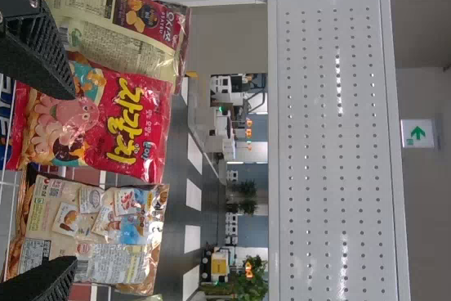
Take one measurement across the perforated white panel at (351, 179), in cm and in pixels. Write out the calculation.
Real span ~ 18.7 cm
Edge pixels: (269, 183), (402, 178)
Apparent span = sqrt((402 - 269)**2 + (183 - 178)**2) = 133 px
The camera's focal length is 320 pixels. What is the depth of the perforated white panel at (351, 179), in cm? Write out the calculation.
Distance from the camera = focal length * real span / apparent span = 320 * 18.7 / 133 = 45.0 cm
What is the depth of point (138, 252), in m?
0.46
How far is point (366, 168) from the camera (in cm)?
46.7
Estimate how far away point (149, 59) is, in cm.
52.7
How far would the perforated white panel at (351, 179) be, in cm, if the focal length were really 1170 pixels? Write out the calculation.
Distance from the camera = focal length * real span / apparent span = 1170 * 18.7 / 133 = 164.5 cm
